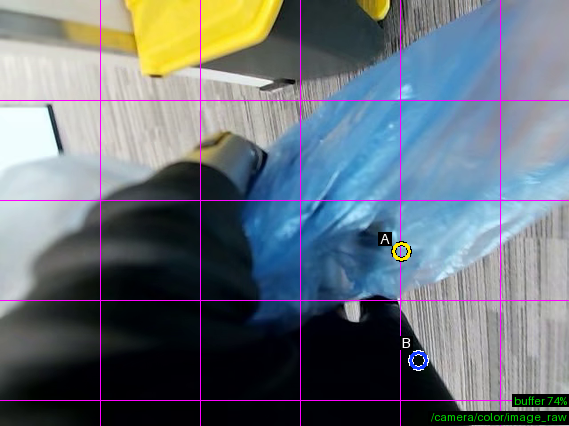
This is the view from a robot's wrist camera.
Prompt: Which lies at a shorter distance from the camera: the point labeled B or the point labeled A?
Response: The point labeled B

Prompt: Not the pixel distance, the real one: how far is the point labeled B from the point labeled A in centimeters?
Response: 3.6 centimeters

